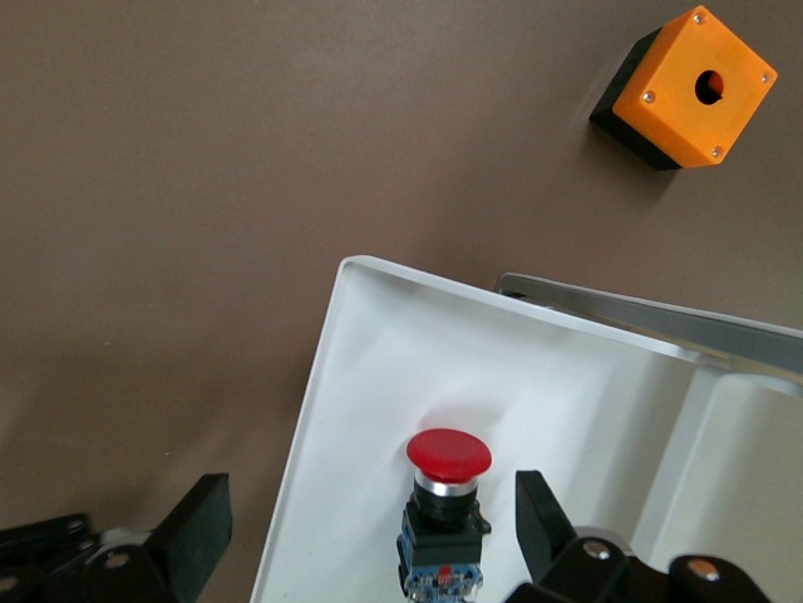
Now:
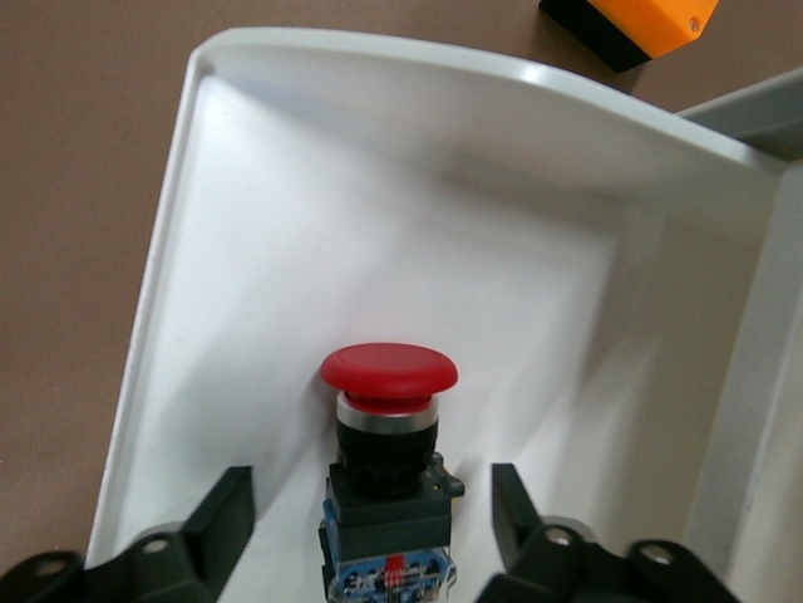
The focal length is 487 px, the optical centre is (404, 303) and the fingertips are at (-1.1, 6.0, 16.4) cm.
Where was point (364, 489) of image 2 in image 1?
[429, 524]
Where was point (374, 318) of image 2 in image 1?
[441, 411]
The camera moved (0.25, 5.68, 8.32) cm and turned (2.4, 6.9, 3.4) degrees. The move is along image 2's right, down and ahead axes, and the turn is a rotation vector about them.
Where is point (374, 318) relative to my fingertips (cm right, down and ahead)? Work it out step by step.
Same point in image 1: (441, 411)
Lens distortion: small
With the camera's turn undone = (441, 411) rotated by (-2.4, -6.9, -3.4) degrees = (389, 432)
Disparity in y = 432 − 318 = 114 px
Pixels from centre = 432 − 303 = 129 px
Depth = (focal length × move down − pixels from centre × move ahead) / disparity = (487 × 5.68 − 129 × 8.32) / 114 = (2766.16 − 1073.28) / 114 = 1692.88 / 114 = 14.8 cm
Right of the camera = (x − centre x) × depth / focal length = (374 − 404) × 14.8 / 487 = -0.9 cm
Down from the camera = (y − centre y) × depth / focal length = (318 − 303) × 14.8 / 487 = 0.5 cm
From the fingertips = (right, down, depth) − fingertips = (-0.9, 0.5, 14.8) − (-1.1, 6.0, 16.4) = (0.2, -5.5, -1.6) cm
Between the fingers? no
